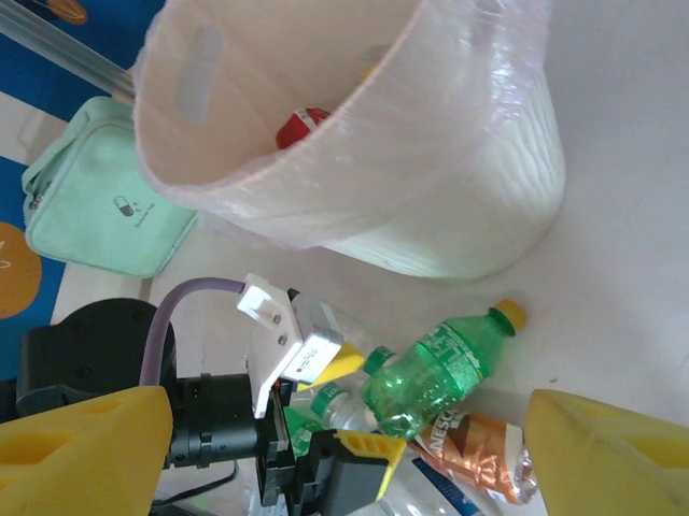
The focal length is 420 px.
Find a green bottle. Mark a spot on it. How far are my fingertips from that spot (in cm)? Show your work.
Where the fingertips would meet: at (348, 409), depth ~ 9.4 cm
Green bottle: at (450, 360), depth ~ 34.4 cm
Forward = object depth - fingertip depth = 34.4 - 9.4 = 25.0 cm
Right of the fingertips ~ 8.7 cm
Down from the fingertips ~ 5.0 cm
Total distance = sqrt(forward**2 + right**2 + down**2) = sqrt(25.0**2 + 8.7**2 + 5.0**2) = 26.9 cm
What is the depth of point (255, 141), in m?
0.395
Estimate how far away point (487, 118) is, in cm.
20.7
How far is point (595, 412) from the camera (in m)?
0.080
